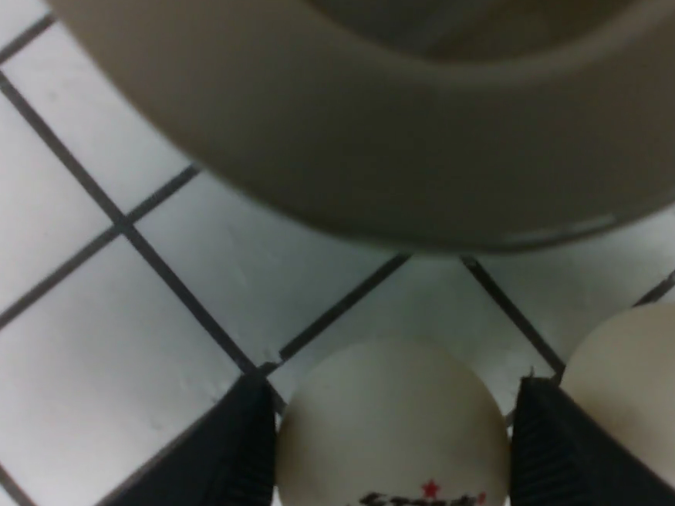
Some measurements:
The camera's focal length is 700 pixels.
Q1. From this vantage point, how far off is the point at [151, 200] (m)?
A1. 0.14 meters

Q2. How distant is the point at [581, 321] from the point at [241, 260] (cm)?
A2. 7 centimeters

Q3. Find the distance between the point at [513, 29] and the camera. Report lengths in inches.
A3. 5 inches

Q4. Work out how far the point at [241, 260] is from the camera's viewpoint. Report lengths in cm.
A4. 14 centimeters

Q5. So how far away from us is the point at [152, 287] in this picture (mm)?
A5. 136 millimeters

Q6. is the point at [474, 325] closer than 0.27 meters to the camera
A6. yes

